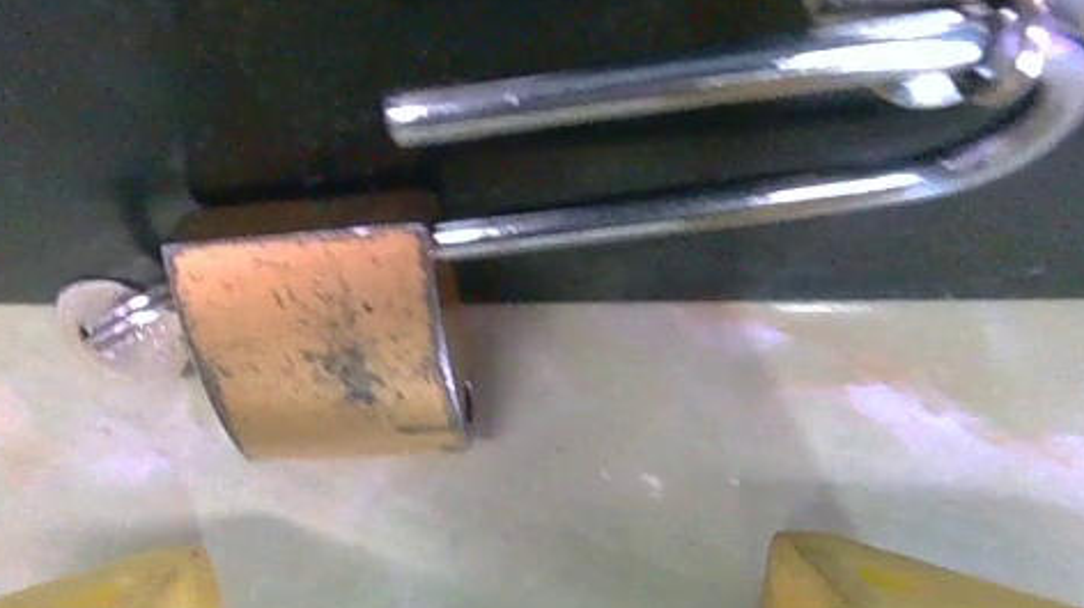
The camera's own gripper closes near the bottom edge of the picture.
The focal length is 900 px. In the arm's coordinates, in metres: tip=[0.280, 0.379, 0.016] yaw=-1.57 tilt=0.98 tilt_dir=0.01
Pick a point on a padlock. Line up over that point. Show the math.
Padlock: at (322, 345)
Spot straight below the gripper: (488, 593)
Error right in the picture: about -0.015 m
Error up in the picture: about 0.020 m
Picture right, in the arm's axes = (cos(yaw), sin(yaw)) = (cos(-1.57), sin(-1.57)) = (0.001, -1.000)
Picture up, in the arm's axes = (-sin(yaw), cos(yaw)) = (1.000, 0.001)
Move = error right * picture right + error up * picture up = -0.015 * (0.001, -1.000) + 0.020 * (1.000, 0.001) = (0.020, 0.015) m
Goal = tip + move = (0.280, 0.379) + (0.020, 0.015) = (0.300, 0.394) m
Distance to move = sqrt(0.020^2 + 0.015^2) = 0.025 m
Lined up before the move (within 0.02 m)? 0.025 >= 0.02, so no
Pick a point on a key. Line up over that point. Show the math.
Key: at (115, 324)
Spot straight below the gripper: (488, 593)
Error right in the picture: about -0.044 m
Error up in the picture: about 0.030 m
Picture right, in the arm's axes = (cos(yaw), sin(yaw)) = (cos(-1.57), sin(-1.57)) = (0.001, -1.000)
Picture up, in the arm's axes = (-sin(yaw), cos(yaw)) = (1.000, 0.001)
Move = error right * picture right + error up * picture up = -0.044 * (0.001, -1.000) + 0.030 * (1.000, 0.001) = (0.030, 0.044) m
Goal = tip + move = (0.280, 0.379) + (0.030, 0.044) = (0.310, 0.423) m
Distance to move = sqrt(0.030^2 + 0.044^2) = 0.053 m
Lined up before the move (within 0.02 m)? 0.053 >= 0.02, so no
